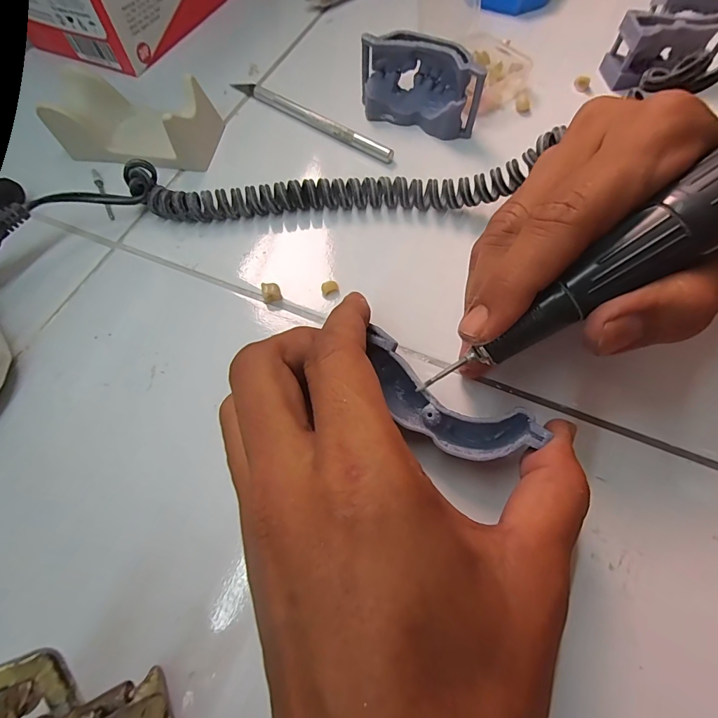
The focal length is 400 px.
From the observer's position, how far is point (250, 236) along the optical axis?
0.230 m

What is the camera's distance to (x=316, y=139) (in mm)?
264

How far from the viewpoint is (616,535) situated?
0.523ft

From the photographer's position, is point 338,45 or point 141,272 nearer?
point 141,272

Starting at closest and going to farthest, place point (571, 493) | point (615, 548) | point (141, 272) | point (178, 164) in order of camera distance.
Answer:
1. point (571, 493)
2. point (615, 548)
3. point (141, 272)
4. point (178, 164)

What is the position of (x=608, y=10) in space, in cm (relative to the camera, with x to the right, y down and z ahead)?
(21.3, -29.7, 33.8)

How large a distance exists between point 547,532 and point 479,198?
0.562 ft

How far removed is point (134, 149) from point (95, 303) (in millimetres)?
109

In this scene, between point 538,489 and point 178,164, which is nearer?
point 538,489

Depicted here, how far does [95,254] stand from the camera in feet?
0.735

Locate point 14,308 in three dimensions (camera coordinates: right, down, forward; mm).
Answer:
(-180, -26, 207)

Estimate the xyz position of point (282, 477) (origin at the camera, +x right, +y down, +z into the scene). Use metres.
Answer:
(-0.021, 0.033, 0.111)

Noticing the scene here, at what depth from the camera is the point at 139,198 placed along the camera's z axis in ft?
0.746

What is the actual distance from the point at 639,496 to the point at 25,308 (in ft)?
1.004

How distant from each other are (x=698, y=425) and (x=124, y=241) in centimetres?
30.8

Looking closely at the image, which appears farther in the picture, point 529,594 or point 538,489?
point 538,489

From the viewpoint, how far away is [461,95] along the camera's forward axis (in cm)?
24.1

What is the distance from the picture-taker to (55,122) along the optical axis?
0.234 meters

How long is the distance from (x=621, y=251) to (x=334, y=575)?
132mm

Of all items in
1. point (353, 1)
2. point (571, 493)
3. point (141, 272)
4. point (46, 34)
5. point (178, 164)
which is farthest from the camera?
point (353, 1)

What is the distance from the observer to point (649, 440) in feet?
0.577

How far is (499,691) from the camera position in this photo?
0.094 meters

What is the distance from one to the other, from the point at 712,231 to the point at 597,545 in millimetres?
120
